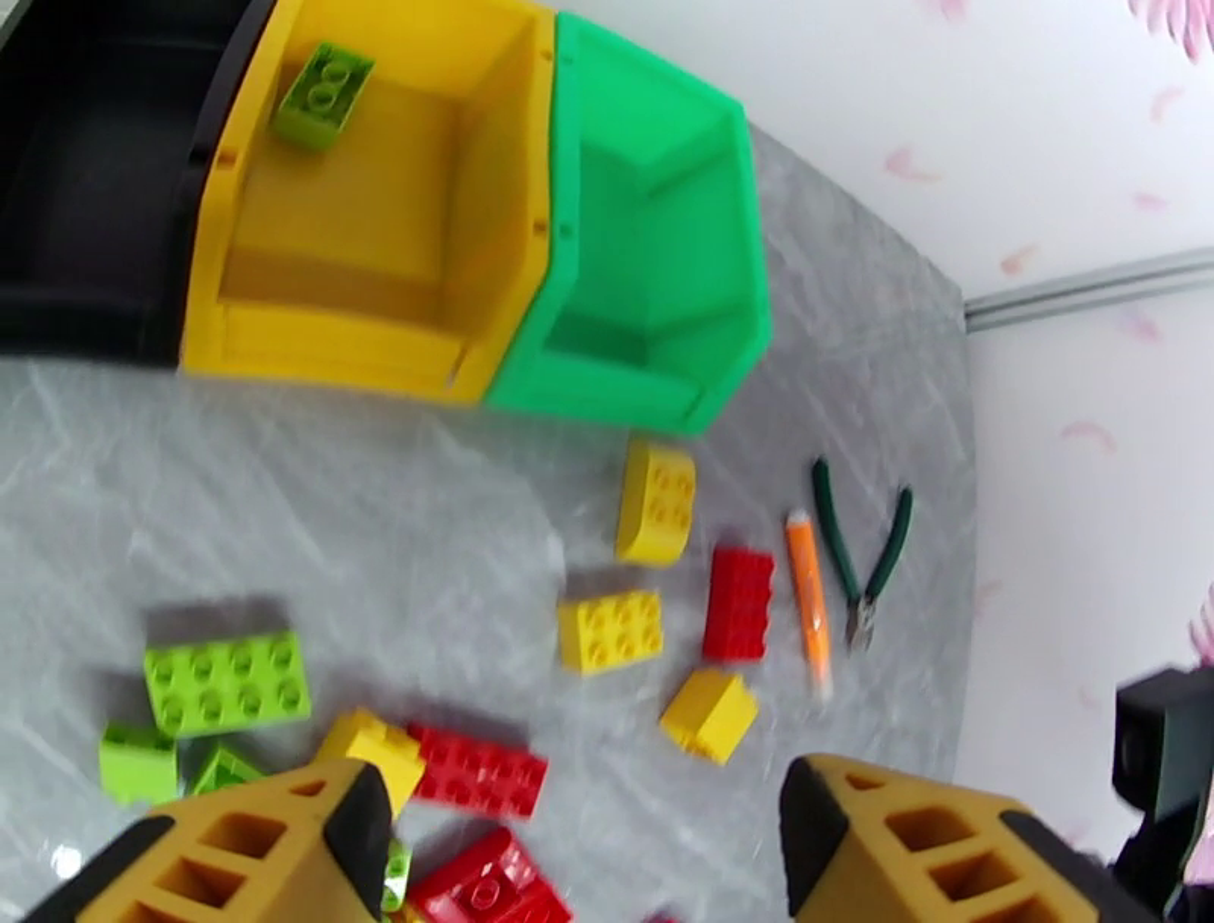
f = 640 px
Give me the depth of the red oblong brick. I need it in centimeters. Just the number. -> 34.5
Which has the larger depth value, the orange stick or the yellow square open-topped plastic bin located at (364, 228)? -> orange stick
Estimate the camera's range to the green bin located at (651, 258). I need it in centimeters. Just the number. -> 33.9
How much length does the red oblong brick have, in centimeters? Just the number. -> 6.6
